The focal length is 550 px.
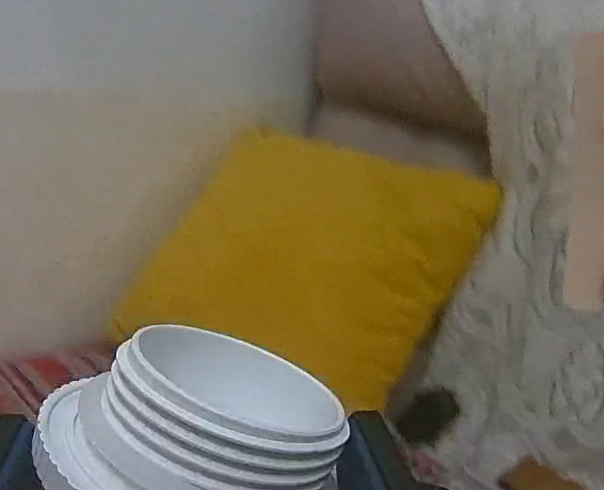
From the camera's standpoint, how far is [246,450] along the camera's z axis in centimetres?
8.7

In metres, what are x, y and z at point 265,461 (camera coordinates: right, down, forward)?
(-0.005, 0.036, 0.087)

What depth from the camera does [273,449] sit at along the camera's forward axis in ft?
0.288

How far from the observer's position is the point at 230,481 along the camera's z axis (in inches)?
3.39

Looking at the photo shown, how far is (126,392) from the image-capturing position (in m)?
0.092

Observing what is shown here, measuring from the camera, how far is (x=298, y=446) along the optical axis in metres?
0.091

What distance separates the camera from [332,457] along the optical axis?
9.7 cm

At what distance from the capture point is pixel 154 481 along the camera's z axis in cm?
8.4

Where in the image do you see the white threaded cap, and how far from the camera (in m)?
(197, 468), 0.085 m

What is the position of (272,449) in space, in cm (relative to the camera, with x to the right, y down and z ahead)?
(-0.4, 3.4, 8.8)

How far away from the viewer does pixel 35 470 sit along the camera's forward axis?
9.3cm
